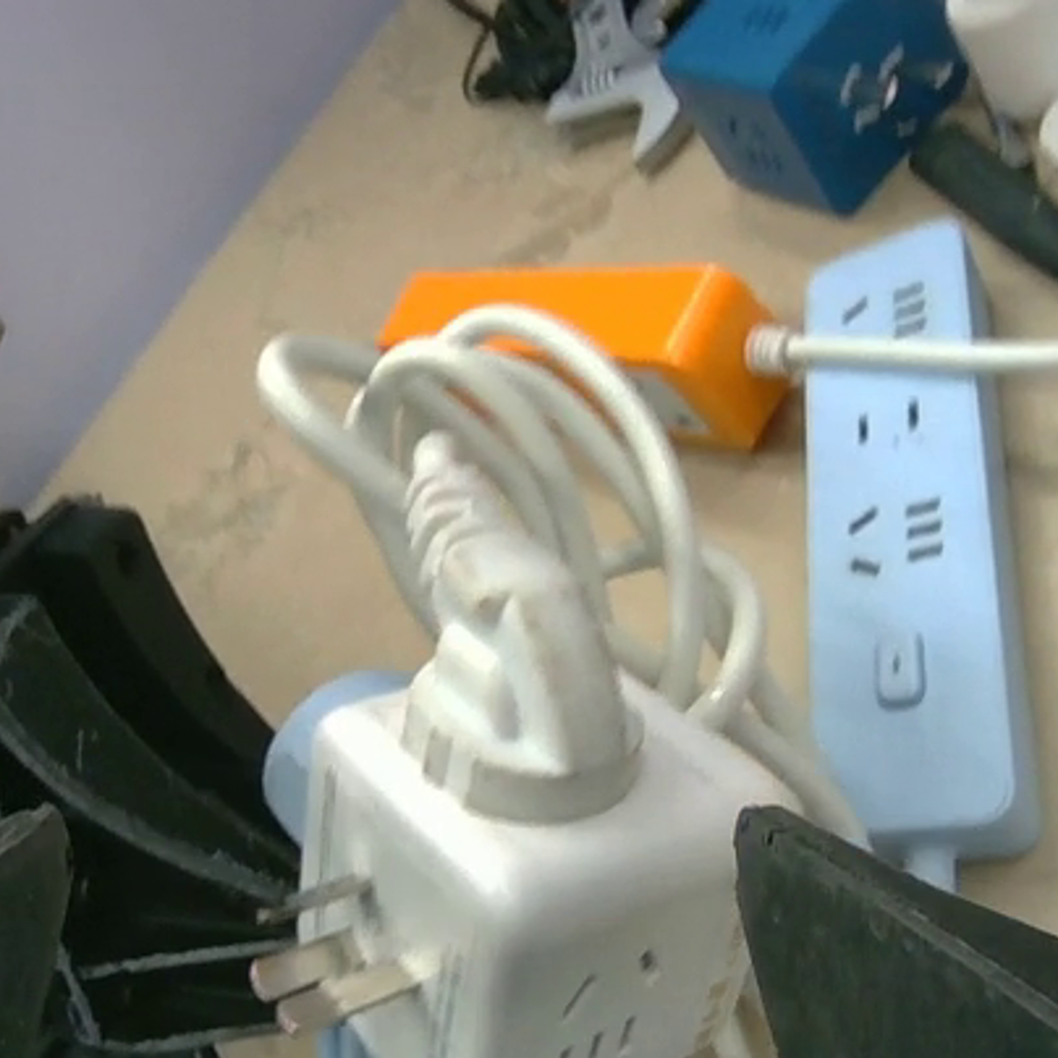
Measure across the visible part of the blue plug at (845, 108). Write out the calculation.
Actual size ~ 8.0 cm
Opposite edges: (684, 108), (946, 108)
Apparent size = 946 - 684 = 262 px
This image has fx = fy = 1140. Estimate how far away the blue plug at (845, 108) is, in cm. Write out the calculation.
Depth = focal length * actual size / apparent size = 1140 * 8.0 / 262 = 34.8 cm
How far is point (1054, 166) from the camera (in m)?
0.321
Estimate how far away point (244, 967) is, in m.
0.226
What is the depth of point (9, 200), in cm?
64.0
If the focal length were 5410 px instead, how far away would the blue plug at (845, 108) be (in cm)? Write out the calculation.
Depth = focal length * actual size / apparent size = 5410 * 8.0 / 262 = 165.2 cm
